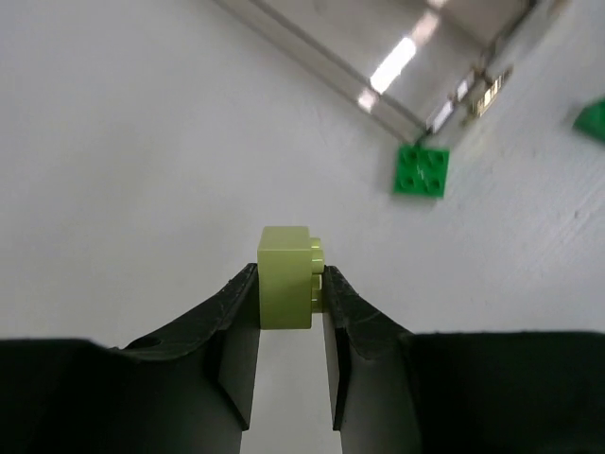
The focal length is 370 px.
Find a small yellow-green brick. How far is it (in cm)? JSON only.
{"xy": [286, 276], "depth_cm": 12.9}
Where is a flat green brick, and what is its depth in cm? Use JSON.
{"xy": [422, 171], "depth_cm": 22.9}
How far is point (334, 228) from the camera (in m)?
0.26
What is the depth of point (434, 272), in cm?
25.3
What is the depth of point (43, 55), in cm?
27.2
